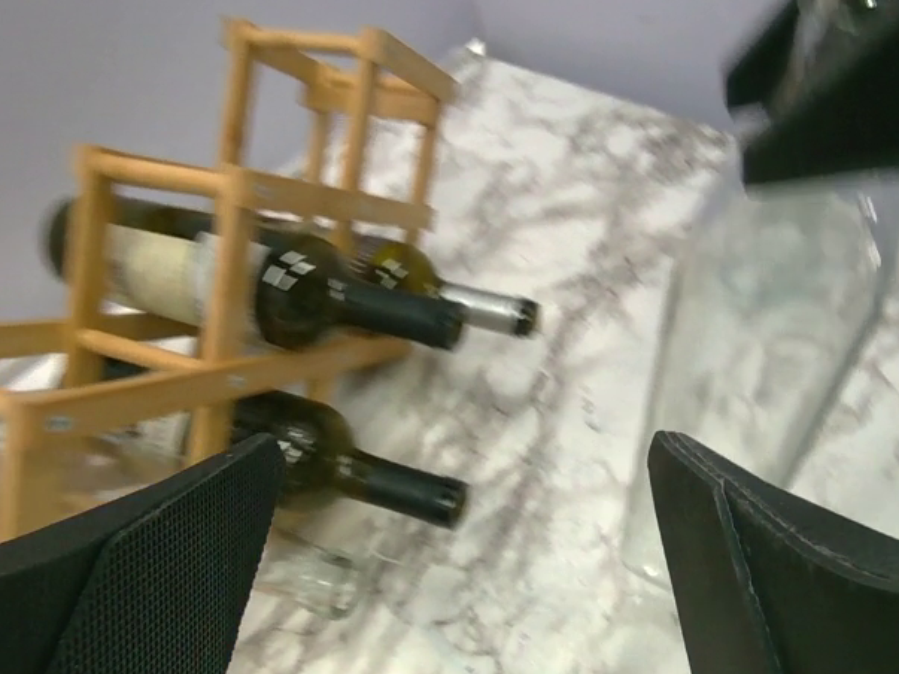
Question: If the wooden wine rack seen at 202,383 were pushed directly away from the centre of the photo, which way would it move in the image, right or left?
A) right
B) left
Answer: B) left

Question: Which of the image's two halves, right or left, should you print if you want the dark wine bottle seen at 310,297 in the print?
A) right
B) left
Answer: B) left

